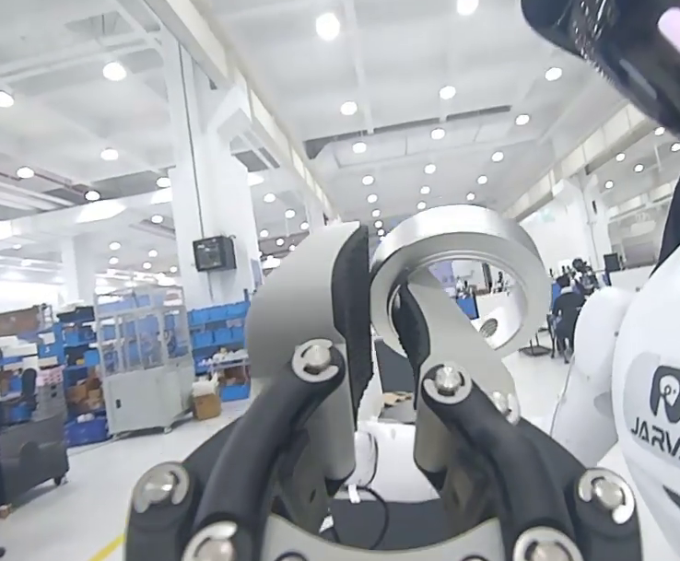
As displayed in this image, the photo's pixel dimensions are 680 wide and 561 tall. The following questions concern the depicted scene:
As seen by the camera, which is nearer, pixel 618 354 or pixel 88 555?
pixel 618 354

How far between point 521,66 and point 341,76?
3.31m

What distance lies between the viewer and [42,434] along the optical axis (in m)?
4.26

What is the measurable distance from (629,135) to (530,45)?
9.389ft

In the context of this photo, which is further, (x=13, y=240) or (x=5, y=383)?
(x=13, y=240)

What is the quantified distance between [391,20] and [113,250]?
659.7 cm

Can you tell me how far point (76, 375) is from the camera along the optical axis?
6.69m

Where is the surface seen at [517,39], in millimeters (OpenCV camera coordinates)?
(2937, -4023, 6889)

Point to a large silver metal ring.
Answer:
(455,226)

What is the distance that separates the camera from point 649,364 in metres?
0.26

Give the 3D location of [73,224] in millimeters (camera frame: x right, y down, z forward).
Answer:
(-5081, -1074, 8718)

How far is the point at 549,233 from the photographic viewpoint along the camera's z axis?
8.35 m

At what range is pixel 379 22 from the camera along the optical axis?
6.47m

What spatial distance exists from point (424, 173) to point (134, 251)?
6.14 meters

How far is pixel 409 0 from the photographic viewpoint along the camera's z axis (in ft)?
19.98

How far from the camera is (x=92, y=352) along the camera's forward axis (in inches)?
266.88

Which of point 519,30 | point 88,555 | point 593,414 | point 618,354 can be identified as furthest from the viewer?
point 519,30

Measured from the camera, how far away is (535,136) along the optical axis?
9142 millimetres
